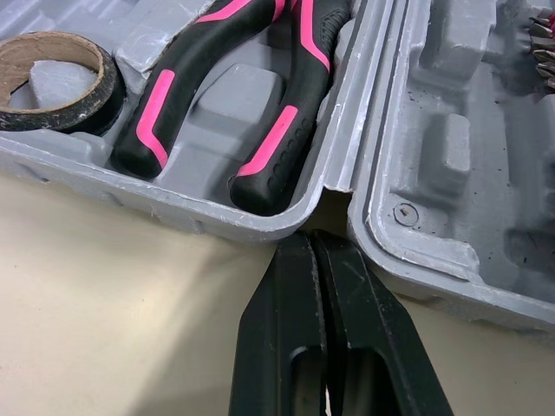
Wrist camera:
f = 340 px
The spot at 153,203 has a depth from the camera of 0.08 m.
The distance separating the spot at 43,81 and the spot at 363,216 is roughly 0.10 m.
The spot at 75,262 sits 0.09 m from the camera.
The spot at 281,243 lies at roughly 0.08 m from the camera.
